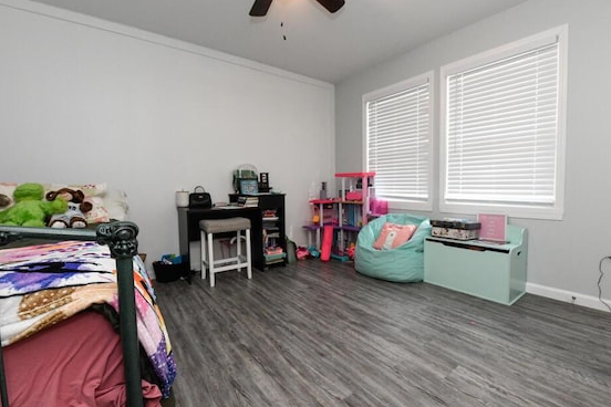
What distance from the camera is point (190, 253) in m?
3.37

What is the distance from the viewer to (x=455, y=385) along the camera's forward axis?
142 cm

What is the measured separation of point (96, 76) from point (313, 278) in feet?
9.20

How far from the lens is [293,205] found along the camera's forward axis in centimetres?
415

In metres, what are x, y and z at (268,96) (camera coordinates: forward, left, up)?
(3.85, 0.46, 1.36)

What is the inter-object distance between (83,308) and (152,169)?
264 cm

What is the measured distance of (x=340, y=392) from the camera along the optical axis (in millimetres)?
1421

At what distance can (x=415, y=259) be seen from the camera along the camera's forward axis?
2862 mm

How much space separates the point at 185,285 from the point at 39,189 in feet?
4.50

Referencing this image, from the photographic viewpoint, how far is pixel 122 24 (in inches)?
116

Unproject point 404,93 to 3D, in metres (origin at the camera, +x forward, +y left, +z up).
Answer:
(3.48, -1.19, 1.31)

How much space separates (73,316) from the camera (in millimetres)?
810

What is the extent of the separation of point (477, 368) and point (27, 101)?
12.5 feet

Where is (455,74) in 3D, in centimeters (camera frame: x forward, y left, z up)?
(294, -153, 131)

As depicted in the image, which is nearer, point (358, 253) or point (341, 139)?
point (358, 253)

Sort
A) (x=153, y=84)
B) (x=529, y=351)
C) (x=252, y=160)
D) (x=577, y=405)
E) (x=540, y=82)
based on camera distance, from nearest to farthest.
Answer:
1. (x=577, y=405)
2. (x=529, y=351)
3. (x=540, y=82)
4. (x=153, y=84)
5. (x=252, y=160)

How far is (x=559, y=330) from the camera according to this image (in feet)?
6.14

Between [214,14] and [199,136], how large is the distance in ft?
3.98

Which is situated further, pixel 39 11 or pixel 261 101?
pixel 261 101

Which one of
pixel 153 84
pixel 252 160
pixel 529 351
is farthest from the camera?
pixel 252 160

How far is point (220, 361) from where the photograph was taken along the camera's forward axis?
1723 millimetres

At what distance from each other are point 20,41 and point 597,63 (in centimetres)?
451

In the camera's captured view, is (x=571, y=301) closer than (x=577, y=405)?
No
